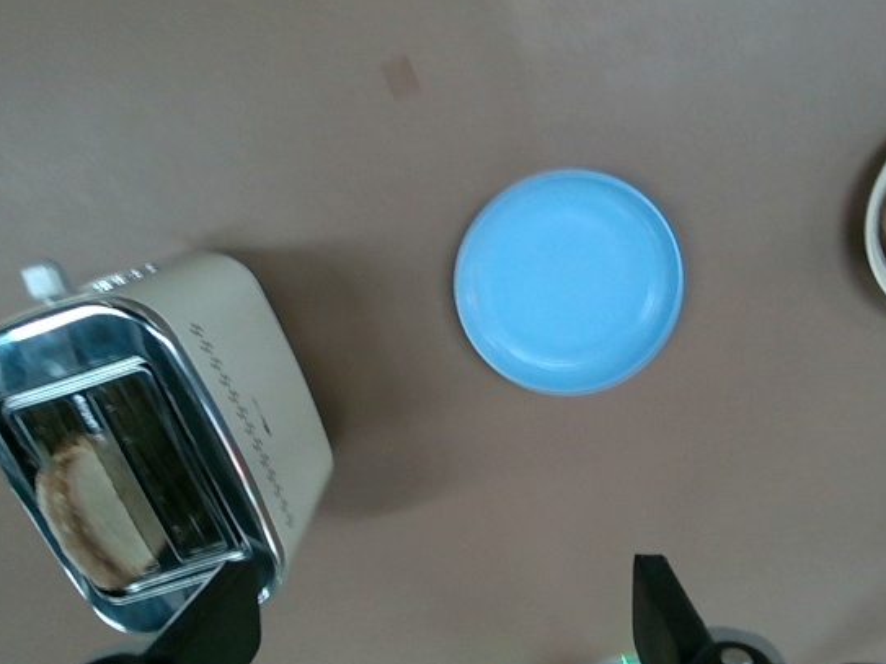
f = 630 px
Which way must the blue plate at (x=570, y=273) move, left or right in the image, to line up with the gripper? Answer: left
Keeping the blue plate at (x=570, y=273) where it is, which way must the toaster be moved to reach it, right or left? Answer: right
